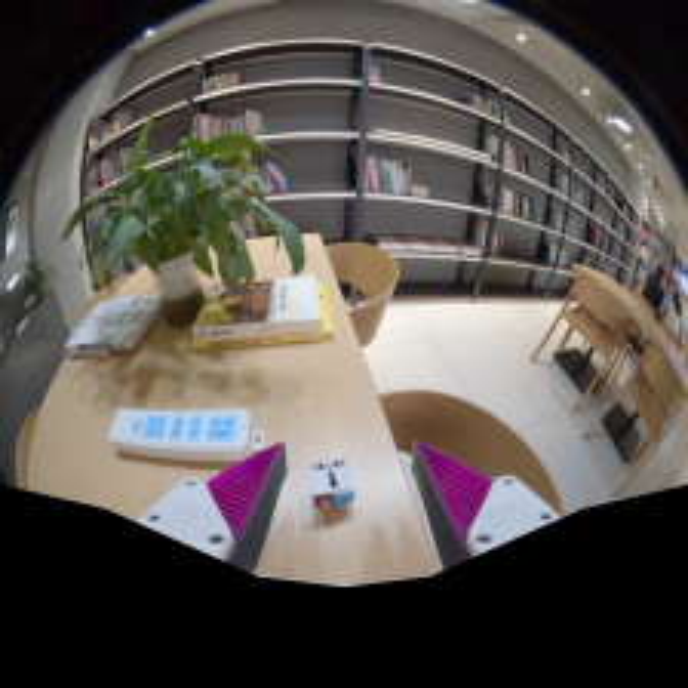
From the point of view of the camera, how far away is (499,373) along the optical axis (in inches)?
56.11

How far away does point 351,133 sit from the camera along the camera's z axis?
124.4 centimetres

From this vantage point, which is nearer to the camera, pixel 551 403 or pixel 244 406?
pixel 244 406

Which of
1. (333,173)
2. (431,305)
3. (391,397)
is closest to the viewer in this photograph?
(391,397)

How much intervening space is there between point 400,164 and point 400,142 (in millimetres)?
272

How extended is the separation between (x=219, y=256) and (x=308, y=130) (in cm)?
176.3

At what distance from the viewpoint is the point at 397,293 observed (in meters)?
2.067

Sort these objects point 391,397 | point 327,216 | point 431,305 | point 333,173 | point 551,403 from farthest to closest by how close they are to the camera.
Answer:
1. point 431,305
2. point 327,216
3. point 333,173
4. point 551,403
5. point 391,397

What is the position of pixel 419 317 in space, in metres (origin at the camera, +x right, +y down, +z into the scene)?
(0.533, -0.181, 1.868)

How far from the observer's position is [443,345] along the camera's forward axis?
162.1 cm

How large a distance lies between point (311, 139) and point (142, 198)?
1.777 metres

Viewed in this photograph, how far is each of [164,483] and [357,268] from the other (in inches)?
32.98

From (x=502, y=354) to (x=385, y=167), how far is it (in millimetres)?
1475

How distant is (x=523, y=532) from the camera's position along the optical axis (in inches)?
2.14

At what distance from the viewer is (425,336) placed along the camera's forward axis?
5.578 feet

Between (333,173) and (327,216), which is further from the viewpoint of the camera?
(327,216)

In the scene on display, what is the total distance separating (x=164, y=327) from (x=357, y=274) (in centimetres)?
64.8

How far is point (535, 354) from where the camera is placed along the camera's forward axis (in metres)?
1.475

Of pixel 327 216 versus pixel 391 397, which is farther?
pixel 327 216

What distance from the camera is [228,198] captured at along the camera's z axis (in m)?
0.309

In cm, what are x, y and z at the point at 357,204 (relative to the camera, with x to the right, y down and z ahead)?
(8.2, -86.2, 151.3)

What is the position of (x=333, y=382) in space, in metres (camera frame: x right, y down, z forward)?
(-0.015, 0.051, 0.349)

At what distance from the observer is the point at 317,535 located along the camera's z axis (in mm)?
192
